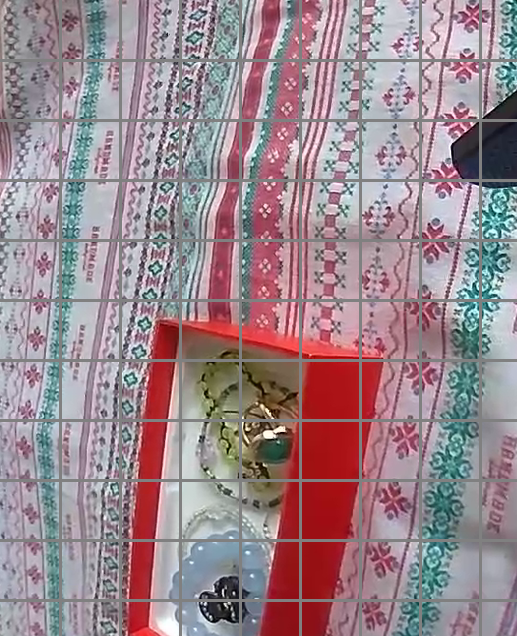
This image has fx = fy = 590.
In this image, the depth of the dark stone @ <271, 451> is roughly 0.23 metres.
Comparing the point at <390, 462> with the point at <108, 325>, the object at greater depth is the point at <108, 325>.
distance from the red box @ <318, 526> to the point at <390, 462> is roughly 0.04 metres
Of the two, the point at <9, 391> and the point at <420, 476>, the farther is the point at <9, 391>.
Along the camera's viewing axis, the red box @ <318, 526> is 0.24 metres out.
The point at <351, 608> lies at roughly 0.25 metres from the camera.
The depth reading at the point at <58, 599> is 0.42 metres.
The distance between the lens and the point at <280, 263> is 0.30 metres.
